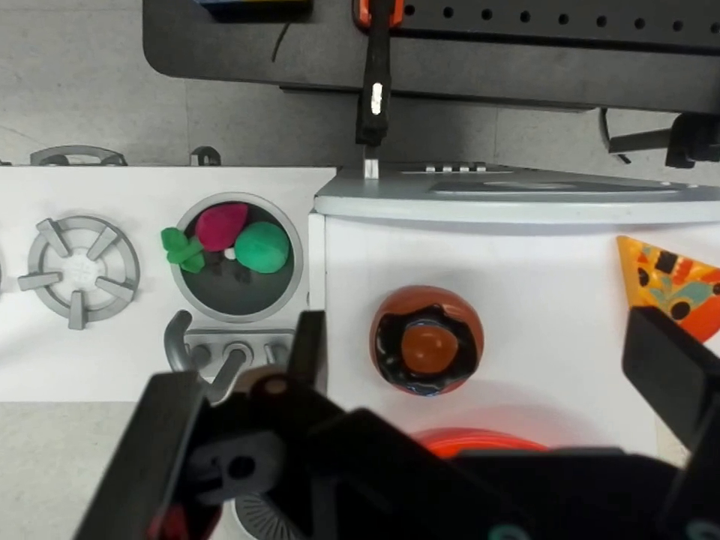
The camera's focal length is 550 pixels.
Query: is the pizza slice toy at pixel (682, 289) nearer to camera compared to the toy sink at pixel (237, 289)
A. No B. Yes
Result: B
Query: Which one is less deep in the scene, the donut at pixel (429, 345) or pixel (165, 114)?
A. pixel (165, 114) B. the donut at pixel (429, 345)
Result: B
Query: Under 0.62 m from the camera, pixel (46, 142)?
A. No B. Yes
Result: A
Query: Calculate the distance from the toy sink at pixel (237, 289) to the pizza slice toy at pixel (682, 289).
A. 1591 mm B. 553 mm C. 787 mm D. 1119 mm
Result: B
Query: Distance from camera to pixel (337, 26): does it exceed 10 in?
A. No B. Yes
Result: B
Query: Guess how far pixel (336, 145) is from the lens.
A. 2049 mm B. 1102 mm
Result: B
